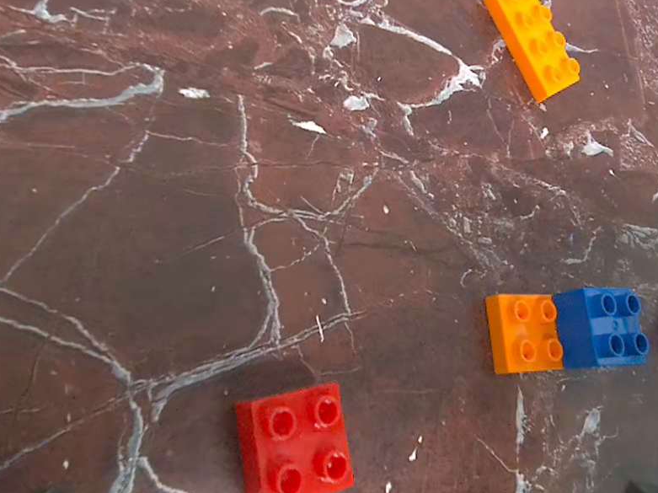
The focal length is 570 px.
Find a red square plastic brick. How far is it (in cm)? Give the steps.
Pixel: (291, 428)
Opposite edges: (243, 458), (346, 440)
Apparent size = sqrt((346 - 243)**2 + (458 - 440)**2) = 105 px
True size ~ 3.4 cm
Distance = focal length * true size / apparent size = 570 * 3.4 / 105 = 18.5 cm
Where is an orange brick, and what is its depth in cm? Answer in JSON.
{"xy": [521, 17], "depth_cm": 31.1}
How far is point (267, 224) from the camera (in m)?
0.222
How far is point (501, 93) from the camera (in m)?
0.306
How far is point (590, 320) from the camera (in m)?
0.248
